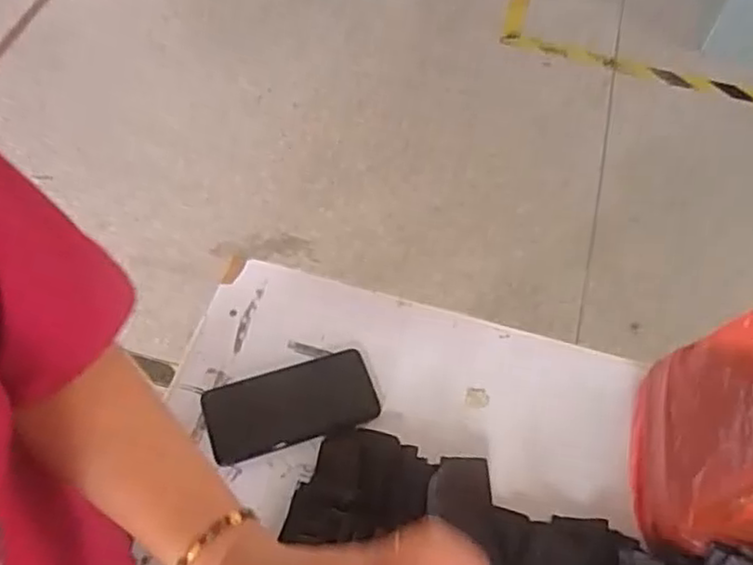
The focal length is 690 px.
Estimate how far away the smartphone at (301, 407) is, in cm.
68.5
